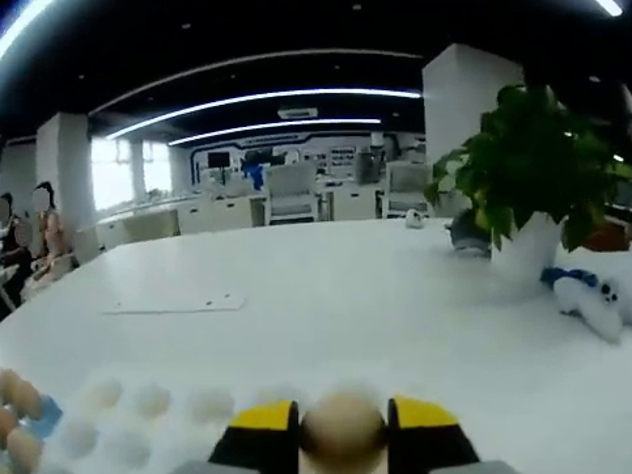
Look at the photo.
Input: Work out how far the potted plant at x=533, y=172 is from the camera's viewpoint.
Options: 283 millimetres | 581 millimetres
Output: 283 millimetres
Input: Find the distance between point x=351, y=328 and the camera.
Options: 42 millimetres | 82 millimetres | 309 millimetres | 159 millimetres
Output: 309 millimetres
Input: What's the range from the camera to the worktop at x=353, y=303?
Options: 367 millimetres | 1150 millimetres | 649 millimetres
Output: 367 millimetres
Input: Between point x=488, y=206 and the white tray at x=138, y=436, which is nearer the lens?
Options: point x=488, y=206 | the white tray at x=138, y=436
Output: the white tray at x=138, y=436
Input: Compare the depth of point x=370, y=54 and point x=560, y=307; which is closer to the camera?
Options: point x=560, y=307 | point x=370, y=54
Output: point x=560, y=307
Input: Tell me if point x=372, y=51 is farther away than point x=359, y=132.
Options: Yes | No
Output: No
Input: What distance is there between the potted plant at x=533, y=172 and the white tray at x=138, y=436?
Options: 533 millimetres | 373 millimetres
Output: 533 millimetres
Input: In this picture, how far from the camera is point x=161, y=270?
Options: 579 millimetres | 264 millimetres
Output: 579 millimetres
